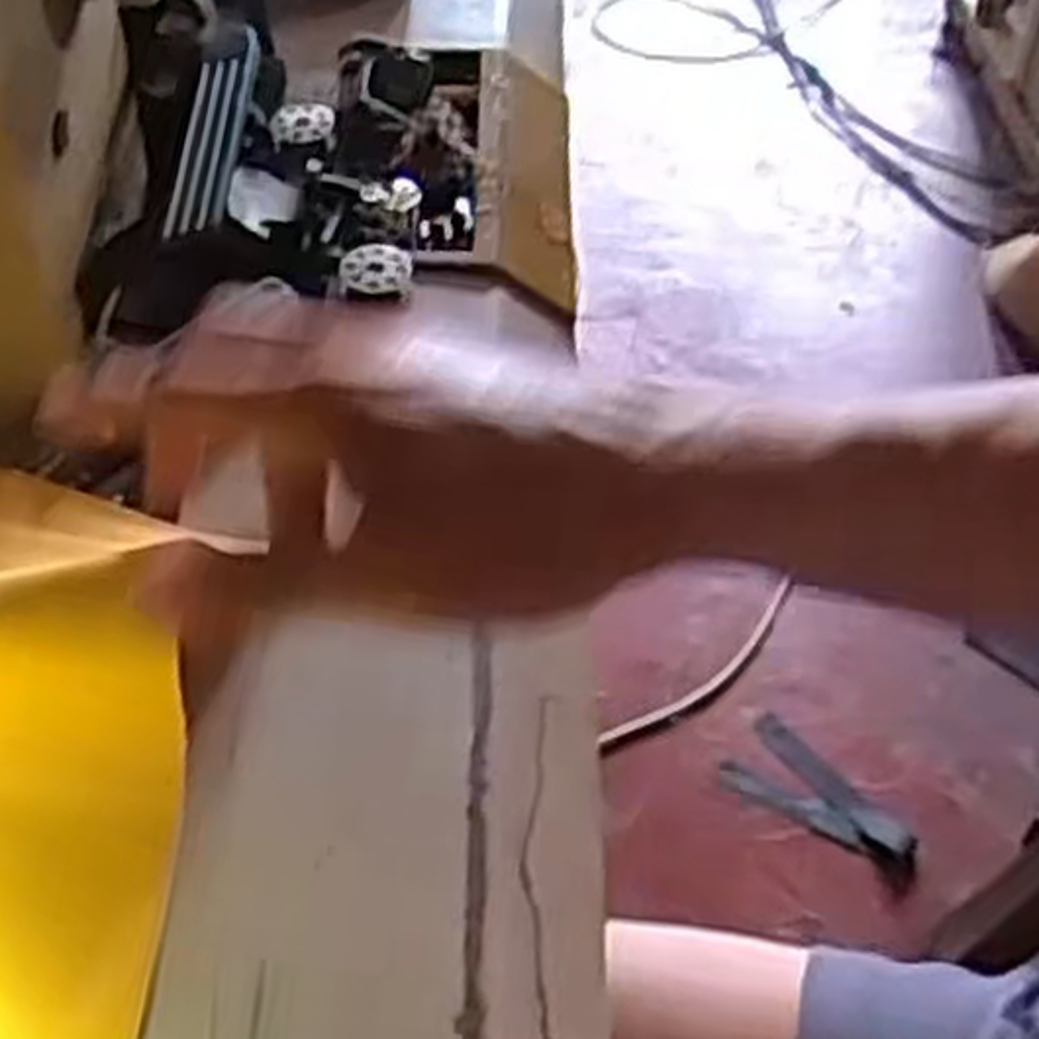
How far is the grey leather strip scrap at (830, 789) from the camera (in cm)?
118.1
